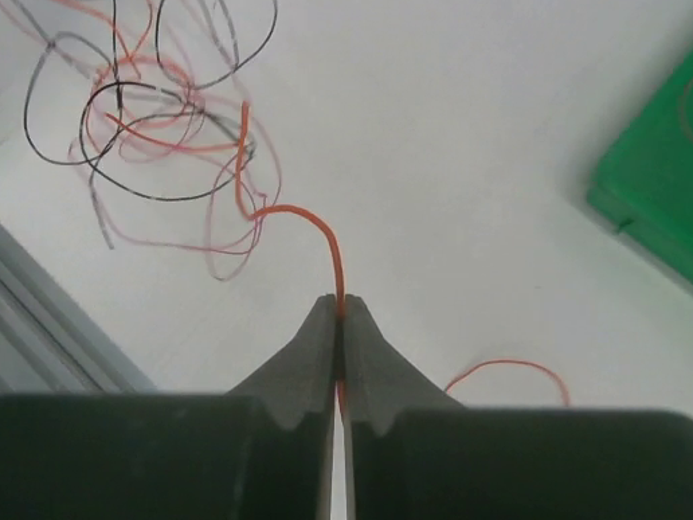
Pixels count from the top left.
### How far away from the viewer does point [139, 440] sit, in inches? Answer in JSON.
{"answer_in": 1.2}

### I'm checking: point [662, 401] further than 20 inches from the camera? Answer in JSON.
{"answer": false}

### What's the camera's distance to point [26, 157], in inches? Answer in JSON.
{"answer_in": 17.9}

### Roughly how far is point [26, 157] from point [662, 401] in the actual scene, in inches? Answer in JSON.
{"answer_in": 22.0}

### the depth at point [599, 28], in inches? Answer in JSON.
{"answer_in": 18.7}

